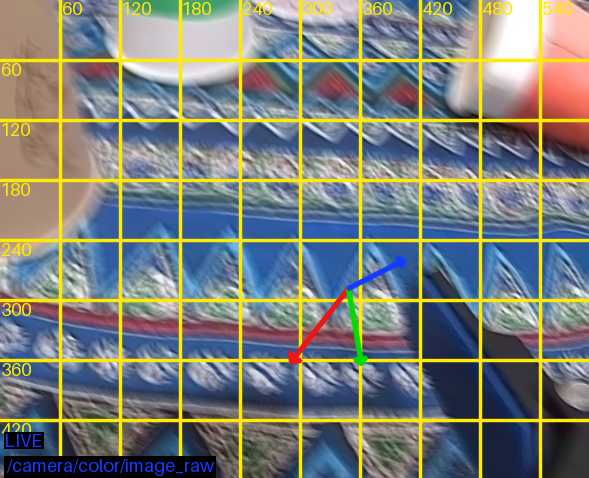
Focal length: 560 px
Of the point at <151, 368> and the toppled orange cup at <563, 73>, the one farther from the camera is the toppled orange cup at <563, 73>.
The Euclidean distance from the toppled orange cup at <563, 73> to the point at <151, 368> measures 18.9 centimeters.
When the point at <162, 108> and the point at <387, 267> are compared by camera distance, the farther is the point at <162, 108>.
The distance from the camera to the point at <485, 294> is 18.4 centimeters.
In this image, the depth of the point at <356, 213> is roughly 20.0 centimeters.
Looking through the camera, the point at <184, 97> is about 23.2 centimeters away.
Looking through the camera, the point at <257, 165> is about 20.9 centimeters away.
